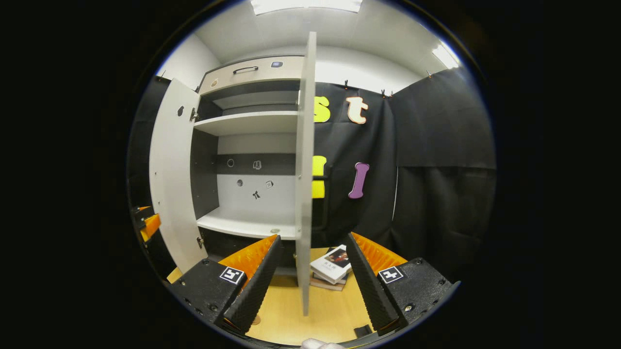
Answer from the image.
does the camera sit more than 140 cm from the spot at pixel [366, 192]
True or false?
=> false
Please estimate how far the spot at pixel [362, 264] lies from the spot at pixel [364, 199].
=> 104 cm
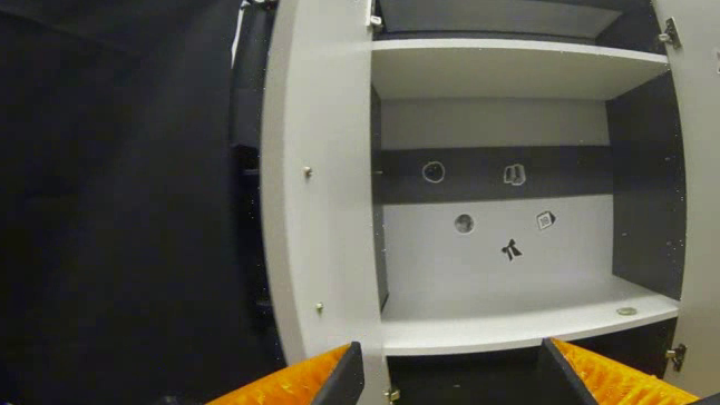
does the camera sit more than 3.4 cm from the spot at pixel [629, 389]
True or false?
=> true
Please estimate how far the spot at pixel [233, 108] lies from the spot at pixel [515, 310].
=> 91 cm
